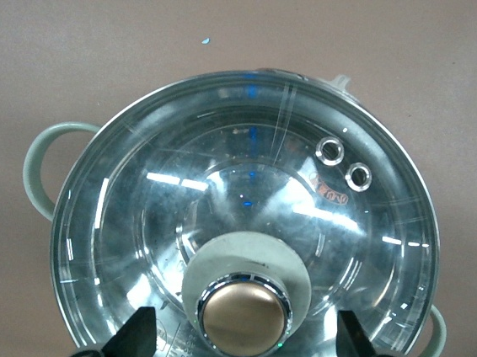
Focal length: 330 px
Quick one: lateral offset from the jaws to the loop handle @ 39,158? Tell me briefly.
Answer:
Looks like 13.3cm to the left.
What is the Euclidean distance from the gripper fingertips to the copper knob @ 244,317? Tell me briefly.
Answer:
About 2.2cm.
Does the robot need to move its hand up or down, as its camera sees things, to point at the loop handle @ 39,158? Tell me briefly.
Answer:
Should be up.
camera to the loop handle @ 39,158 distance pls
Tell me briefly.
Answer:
Approximately 20.3cm.
